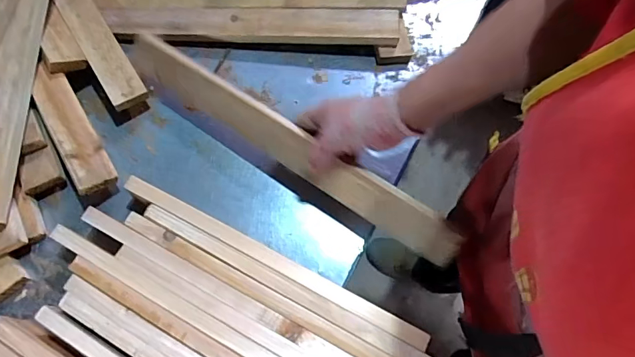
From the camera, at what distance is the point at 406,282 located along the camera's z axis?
1.252 m

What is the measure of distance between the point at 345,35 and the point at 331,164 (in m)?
0.238

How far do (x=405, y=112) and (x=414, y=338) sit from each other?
243 millimetres

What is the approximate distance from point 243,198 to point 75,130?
24.3 cm

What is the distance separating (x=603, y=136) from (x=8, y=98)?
0.640m

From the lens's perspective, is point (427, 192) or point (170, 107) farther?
point (427, 192)

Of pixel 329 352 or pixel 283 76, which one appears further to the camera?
pixel 283 76

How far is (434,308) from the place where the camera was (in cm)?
124.6

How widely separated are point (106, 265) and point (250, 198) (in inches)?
7.67

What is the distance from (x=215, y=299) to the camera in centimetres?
47.2

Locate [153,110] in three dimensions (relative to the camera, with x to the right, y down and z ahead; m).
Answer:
(-0.249, -0.102, 0.628)

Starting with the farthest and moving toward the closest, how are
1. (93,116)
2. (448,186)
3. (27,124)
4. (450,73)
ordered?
(448,186) > (93,116) > (27,124) > (450,73)

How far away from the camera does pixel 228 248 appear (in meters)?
0.494

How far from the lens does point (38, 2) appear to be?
577 millimetres

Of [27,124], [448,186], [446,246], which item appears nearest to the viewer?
[446,246]

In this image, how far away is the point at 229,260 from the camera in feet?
1.607

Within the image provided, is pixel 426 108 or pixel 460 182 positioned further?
pixel 460 182

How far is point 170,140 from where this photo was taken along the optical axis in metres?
0.608

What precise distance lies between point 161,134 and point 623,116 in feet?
1.797

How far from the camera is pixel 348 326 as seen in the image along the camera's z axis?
0.466 m

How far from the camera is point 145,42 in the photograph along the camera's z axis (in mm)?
594

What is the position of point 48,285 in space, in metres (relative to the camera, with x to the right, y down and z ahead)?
(-0.344, 0.137, 0.520)

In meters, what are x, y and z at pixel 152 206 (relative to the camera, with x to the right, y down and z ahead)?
(-0.204, 0.035, 0.512)
